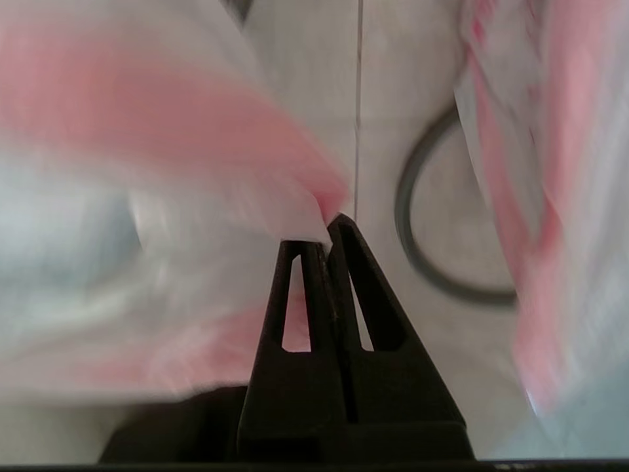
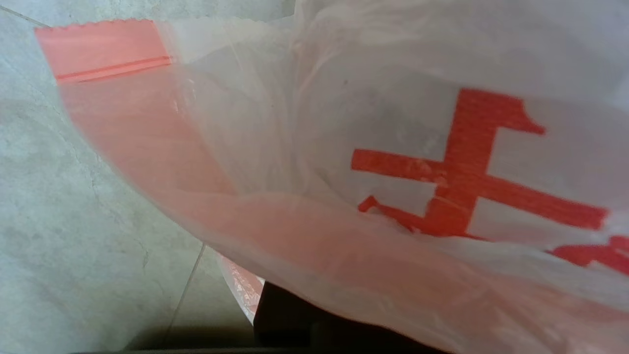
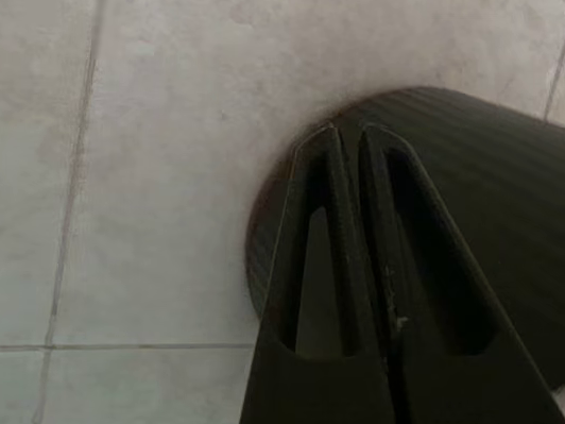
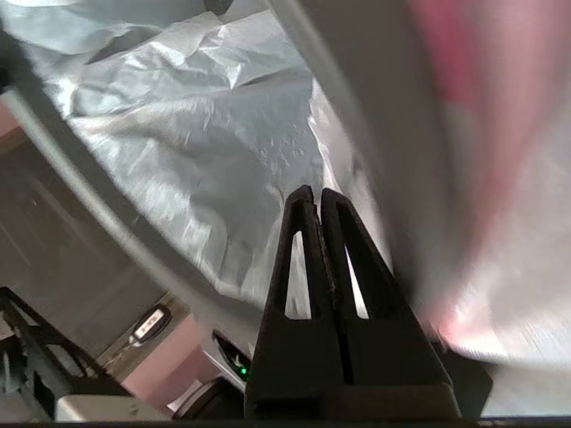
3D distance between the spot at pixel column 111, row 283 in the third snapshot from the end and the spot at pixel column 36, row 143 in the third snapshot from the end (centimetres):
24.6
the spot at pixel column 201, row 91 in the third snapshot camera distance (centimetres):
36.9
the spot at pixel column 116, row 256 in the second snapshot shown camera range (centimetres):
46.4
